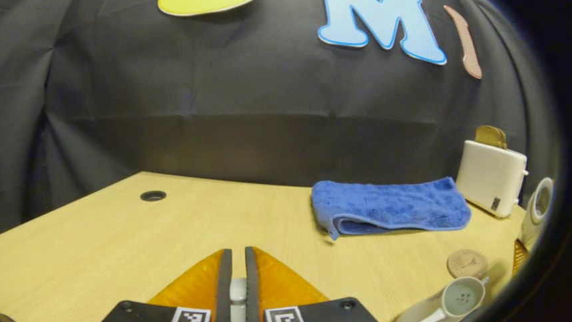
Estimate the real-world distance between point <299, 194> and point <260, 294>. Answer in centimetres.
around 39 centimetres

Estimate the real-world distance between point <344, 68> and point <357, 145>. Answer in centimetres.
around 20 centimetres

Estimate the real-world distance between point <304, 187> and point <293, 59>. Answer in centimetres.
around 34 centimetres

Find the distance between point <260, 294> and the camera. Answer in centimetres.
around 8 centimetres

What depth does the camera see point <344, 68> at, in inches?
around 17 inches

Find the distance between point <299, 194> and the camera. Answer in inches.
around 19 inches

